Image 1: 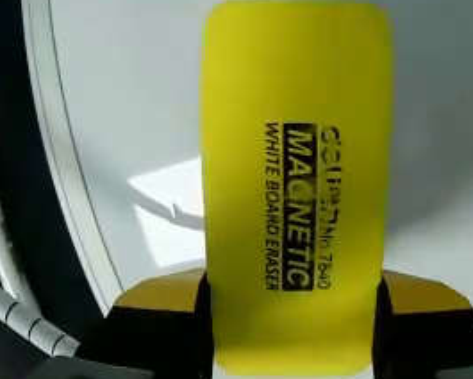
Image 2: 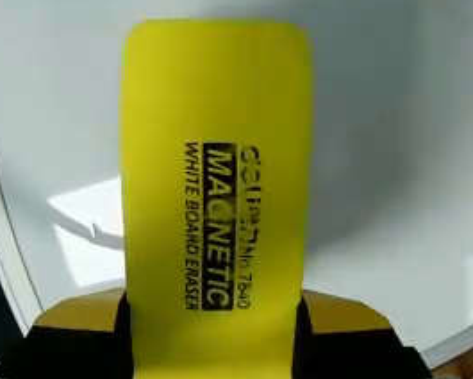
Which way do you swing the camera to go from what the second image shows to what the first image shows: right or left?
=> left
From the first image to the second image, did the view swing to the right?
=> yes
